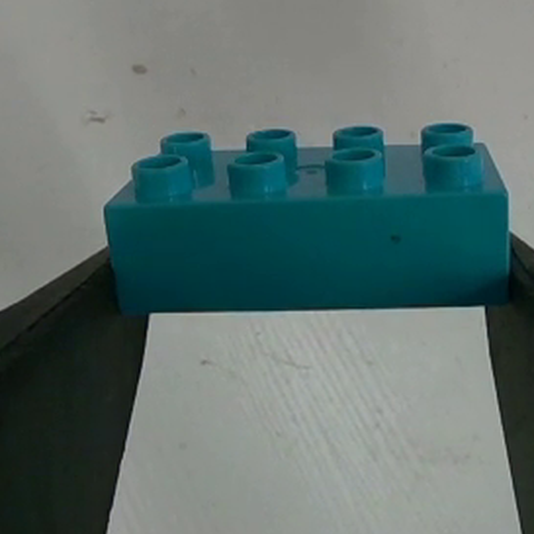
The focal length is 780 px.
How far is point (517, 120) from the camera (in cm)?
38.4
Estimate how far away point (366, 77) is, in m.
0.36
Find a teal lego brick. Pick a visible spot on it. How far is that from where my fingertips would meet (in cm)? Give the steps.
Where the fingertips would meet: pixel (317, 252), depth ≈ 14.9 cm
Teal lego brick: pixel (355, 223), depth ≈ 12.1 cm
Forward = object depth - fingertip depth = 12.1 - 14.9 = -2.8 cm
Right of the fingertips ≈ 0.7 cm
Down from the fingertips ≈ -0.8 cm
Distance = √(forward² + right² + down²) = √((-2.8)² + 0.7² + (-0.8)²) = 3.0 cm
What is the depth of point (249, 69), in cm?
33.8
